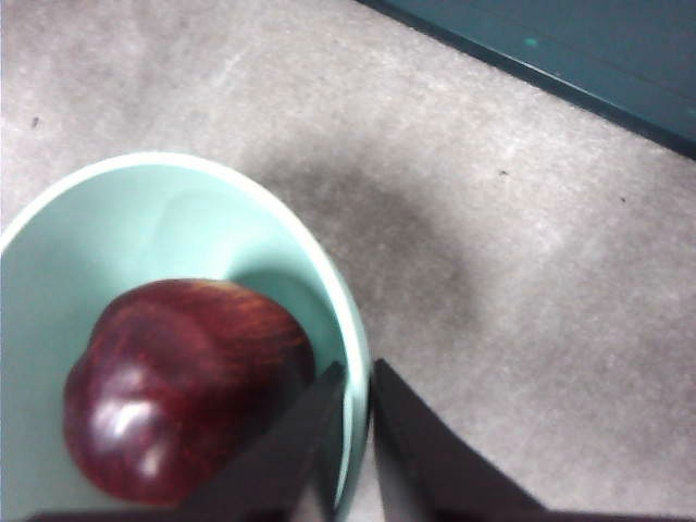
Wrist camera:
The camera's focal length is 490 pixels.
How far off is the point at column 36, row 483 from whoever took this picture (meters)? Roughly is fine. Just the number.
0.13
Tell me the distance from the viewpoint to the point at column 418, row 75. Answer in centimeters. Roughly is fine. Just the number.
16
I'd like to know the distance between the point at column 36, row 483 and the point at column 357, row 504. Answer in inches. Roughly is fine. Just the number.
4
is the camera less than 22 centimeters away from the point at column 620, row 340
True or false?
True.
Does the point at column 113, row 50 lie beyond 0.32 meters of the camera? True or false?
False.
